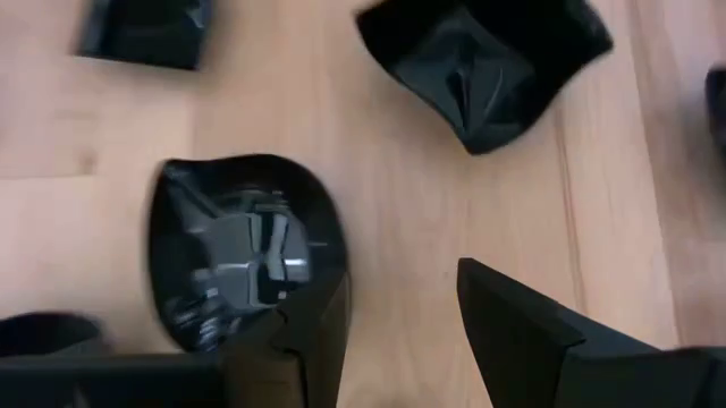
Compare pixel column 259, row 226 with pixel column 626, row 238: which one is closer to the camera?
Pixel column 259, row 226.
Compare pixel column 74, row 94 with pixel column 500, row 135: which one is closer to the camera?
Pixel column 500, row 135.
What is the Euclidean distance between pixel column 488, row 193 and pixel column 259, row 226 in cm? Roughly is fine.
11 cm.
Determine the distance from pixel column 74, row 94 to pixel column 423, row 121. (Unit: cm) Roughly is fine.
18 cm.
Depth to pixel column 488, row 193, please. (Unit: cm) Roughly is fine.
18 cm.
Can you measure pixel column 266, row 122 to pixel column 626, row 238 in cm? Roughly is fine.
19 cm.
